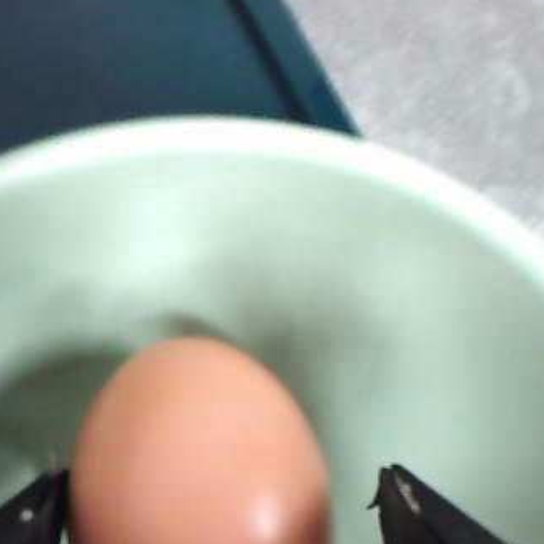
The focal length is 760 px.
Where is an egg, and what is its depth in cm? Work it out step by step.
Pixel: (200, 494)
Endpoints: (71, 524), (328, 524)
Apparent size = 328 - 71 = 257 px
True size ≈ 3.8 cm
Distance from the camera = focal length * true size / apparent size = 760 * 3.8 / 257 = 11.2 cm
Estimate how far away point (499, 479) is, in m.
0.135
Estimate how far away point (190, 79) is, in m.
0.176
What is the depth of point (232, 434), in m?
0.112
